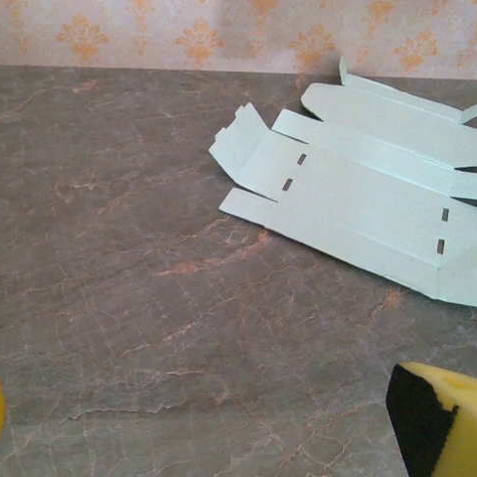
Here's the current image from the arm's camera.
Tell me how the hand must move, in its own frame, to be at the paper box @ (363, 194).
0.164 meters right, 0.054 meters down and 0.294 meters forward
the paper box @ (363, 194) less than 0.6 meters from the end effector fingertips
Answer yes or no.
Yes
